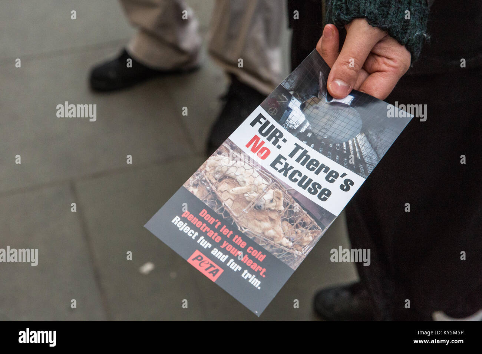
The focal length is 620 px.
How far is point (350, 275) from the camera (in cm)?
120.8
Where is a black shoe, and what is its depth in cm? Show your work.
Position in the image: (123, 73)
Edges: (89, 78), (197, 66)
Size in the image = sqrt((197 - 89)^2 + (78 - 66)^2) = 109 px
True size: about 26.0 cm
Distance from the camera = focal length * true size / size in the image = 620 * 26.0 / 109 = 147.9 cm
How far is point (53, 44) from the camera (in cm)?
158.0
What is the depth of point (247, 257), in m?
0.706
